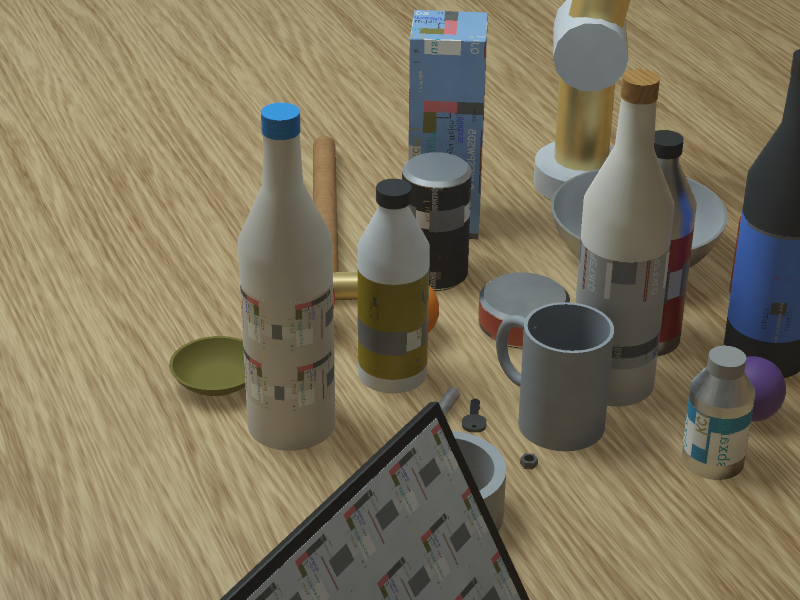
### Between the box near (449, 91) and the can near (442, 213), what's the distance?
0.13 m

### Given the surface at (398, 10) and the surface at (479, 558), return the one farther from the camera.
the surface at (398, 10)

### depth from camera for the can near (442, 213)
1.55 m

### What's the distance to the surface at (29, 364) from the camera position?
1.49 m

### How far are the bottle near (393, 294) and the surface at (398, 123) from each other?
0.53 m

